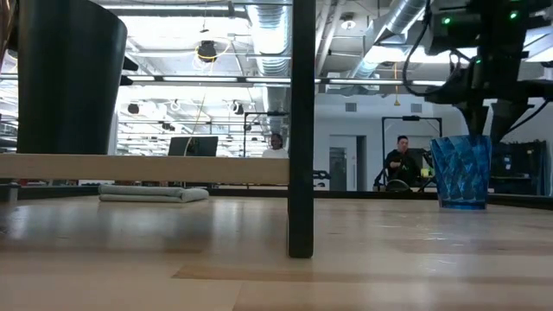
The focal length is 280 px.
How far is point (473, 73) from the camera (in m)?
0.460
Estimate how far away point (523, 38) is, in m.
0.401
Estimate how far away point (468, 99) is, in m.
0.432
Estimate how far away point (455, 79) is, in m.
0.487
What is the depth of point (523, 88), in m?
0.436
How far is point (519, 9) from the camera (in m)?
0.388
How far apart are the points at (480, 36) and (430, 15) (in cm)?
8.0
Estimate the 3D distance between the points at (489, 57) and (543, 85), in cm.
9.0
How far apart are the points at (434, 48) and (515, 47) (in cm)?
10.3
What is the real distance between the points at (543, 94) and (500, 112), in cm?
5.5
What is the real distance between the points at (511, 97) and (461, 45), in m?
0.113
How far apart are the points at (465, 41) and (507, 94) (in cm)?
11.3
